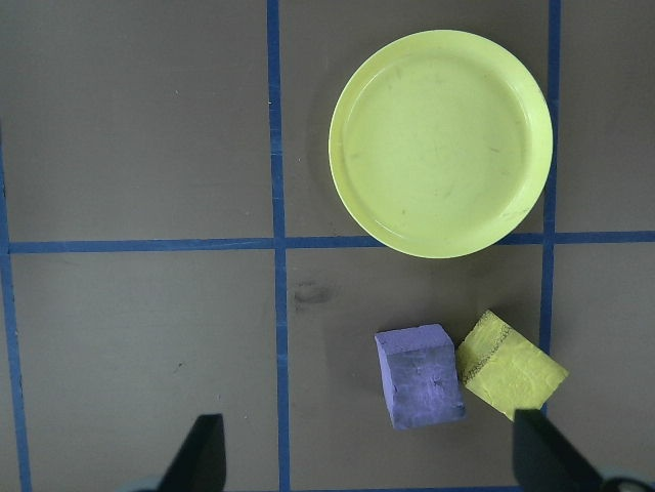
Depth to the surface at <386, 77>, please. Answer in a sentence.
From the lens, the surface at <386, 77> is about 39.7 cm away.

What distance is there between the purple block at <420, 375> and the yellow plate at <440, 141>? Answer in a sentence.
The estimated distance from the yellow plate at <440, 141> to the purple block at <420, 375> is 19.4 cm.

Depth of the yellow block at <510, 366> from the viewer? Answer in a sentence.
From the lens, the yellow block at <510, 366> is about 36.9 cm away.

Estimate the true distance between the surface at <254, 162> and the yellow block at <510, 366>. Answer in a sentence.
The vector from the surface at <254, 162> to the yellow block at <510, 366> has a length of 26.7 cm.

